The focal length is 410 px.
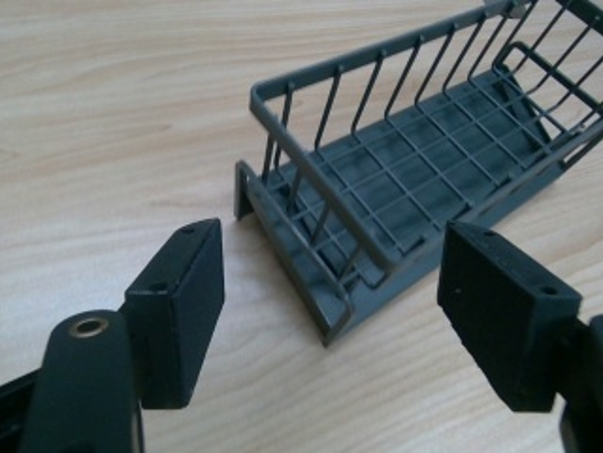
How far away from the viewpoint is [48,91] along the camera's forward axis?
27.1cm

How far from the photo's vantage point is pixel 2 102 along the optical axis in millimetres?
260

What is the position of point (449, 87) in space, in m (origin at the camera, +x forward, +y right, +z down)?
(0.349, 0.126, -0.118)

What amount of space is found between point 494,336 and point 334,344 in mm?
151

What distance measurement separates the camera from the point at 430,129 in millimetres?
296

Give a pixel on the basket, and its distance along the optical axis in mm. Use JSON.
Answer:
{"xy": [462, 142], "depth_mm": 295}

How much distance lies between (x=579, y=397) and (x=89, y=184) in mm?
252

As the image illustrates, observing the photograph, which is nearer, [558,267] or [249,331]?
[249,331]

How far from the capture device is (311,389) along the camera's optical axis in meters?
0.211

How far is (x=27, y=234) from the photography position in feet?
0.723

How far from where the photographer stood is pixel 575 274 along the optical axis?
0.277 m

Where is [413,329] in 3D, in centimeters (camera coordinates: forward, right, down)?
(23.7, 6.5, 5.9)

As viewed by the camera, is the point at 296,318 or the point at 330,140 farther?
the point at 330,140

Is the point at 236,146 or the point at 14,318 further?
the point at 236,146

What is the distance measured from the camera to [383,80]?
340 mm

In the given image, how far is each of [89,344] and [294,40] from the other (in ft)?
1.090

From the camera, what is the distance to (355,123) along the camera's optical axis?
0.276 metres

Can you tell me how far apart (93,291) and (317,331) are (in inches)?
4.78
